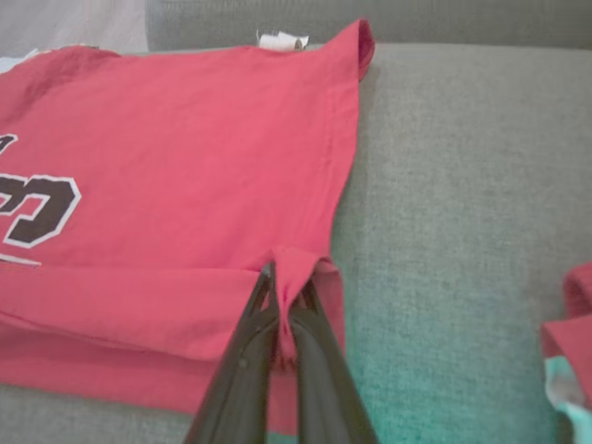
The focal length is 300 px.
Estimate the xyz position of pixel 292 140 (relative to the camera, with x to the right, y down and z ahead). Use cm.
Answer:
(-0.2, -4.1, 15.8)

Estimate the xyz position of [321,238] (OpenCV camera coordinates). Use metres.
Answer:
(0.010, 0.007, 0.119)

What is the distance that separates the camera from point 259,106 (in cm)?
17.9

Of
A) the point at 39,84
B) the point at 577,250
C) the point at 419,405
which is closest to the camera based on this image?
the point at 419,405

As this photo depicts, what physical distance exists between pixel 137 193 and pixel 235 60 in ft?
0.396

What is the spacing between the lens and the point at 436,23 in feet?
1.042

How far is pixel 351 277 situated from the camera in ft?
0.412

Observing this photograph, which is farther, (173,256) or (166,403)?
(173,256)

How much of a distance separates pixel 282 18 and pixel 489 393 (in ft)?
1.208

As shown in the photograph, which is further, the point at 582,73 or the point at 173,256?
the point at 582,73

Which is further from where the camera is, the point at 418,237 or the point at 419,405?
the point at 418,237

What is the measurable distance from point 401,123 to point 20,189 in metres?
0.213

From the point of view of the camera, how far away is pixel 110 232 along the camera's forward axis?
139 millimetres

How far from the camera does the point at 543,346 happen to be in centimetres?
9.9

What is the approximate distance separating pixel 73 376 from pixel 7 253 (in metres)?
0.074

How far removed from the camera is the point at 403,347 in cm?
11.2

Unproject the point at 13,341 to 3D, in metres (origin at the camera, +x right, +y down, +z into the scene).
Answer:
(-0.119, 0.050, 0.114)

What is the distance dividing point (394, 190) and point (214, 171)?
0.088 metres

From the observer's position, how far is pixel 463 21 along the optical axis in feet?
1.031

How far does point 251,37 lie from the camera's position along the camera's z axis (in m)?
0.348

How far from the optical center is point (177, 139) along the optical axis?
6.75 inches

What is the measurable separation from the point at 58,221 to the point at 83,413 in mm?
92

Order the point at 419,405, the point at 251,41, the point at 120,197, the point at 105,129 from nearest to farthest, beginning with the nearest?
1. the point at 419,405
2. the point at 120,197
3. the point at 105,129
4. the point at 251,41
